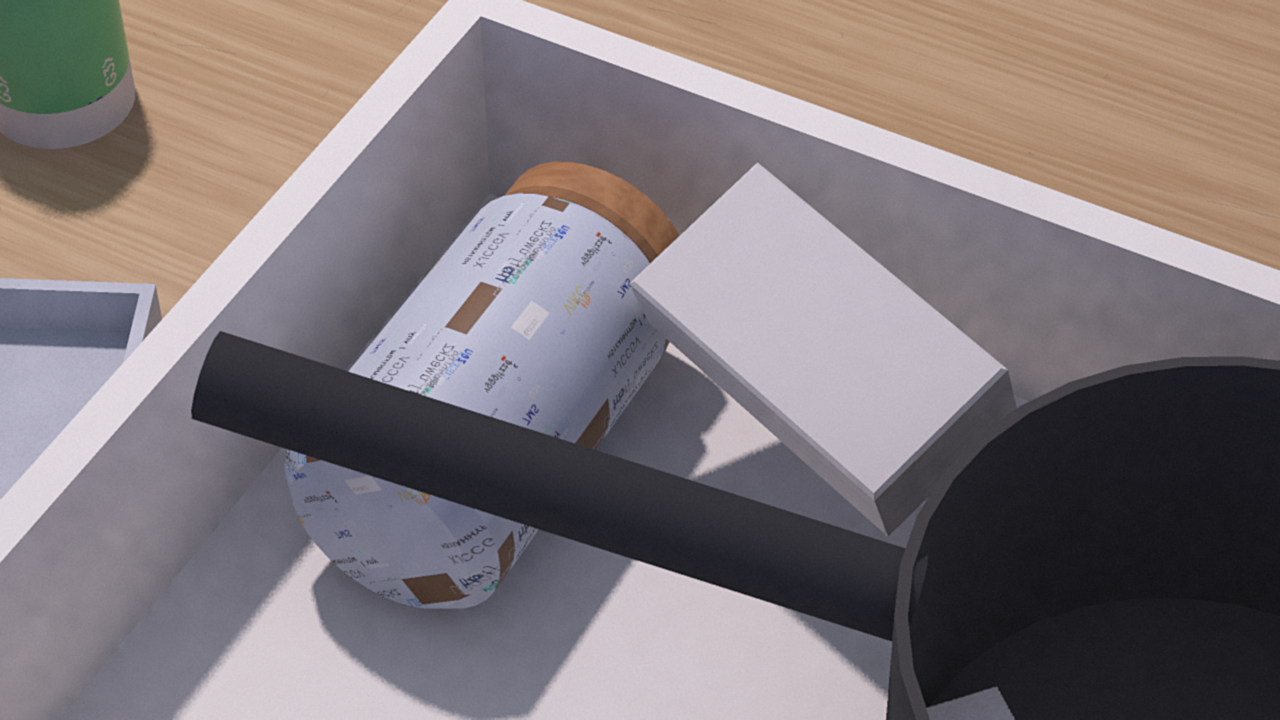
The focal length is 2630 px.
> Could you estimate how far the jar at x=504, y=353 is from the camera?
About 27.0 inches
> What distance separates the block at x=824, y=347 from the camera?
About 26.7 inches
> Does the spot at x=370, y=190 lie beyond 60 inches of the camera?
No
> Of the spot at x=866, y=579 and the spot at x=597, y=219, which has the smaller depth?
The spot at x=866, y=579
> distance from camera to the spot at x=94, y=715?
About 27.0 inches
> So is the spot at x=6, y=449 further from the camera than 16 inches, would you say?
Yes
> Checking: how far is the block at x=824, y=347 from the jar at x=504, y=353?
About 3.3 inches
